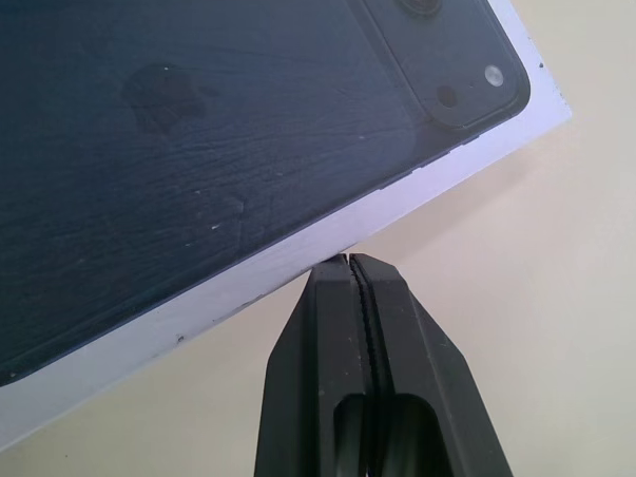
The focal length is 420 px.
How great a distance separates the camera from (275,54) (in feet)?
0.329

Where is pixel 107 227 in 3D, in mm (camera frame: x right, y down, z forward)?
(-43, -2, 83)

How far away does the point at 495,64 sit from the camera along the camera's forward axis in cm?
12.4

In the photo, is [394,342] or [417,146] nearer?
[394,342]

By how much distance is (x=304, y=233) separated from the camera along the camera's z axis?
95 mm

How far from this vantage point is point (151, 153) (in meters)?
0.088

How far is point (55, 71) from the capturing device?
0.276 ft

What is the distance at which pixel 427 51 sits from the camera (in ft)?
0.381

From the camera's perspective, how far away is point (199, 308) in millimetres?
84

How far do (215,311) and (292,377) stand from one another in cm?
2.7

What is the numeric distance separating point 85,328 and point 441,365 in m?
0.065

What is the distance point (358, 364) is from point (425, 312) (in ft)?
0.064

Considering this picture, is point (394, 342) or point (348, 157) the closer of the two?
point (394, 342)

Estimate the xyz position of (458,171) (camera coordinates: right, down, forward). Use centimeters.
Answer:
(3.7, -1.8, 11.1)

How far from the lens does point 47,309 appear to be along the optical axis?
0.253 feet

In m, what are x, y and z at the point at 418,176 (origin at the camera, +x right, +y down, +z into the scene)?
(0.026, -0.016, 0.107)

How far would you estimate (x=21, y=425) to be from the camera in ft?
0.242

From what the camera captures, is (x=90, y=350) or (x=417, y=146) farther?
(x=417, y=146)

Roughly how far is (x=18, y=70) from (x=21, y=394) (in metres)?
0.063

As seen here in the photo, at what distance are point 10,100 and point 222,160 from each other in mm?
43
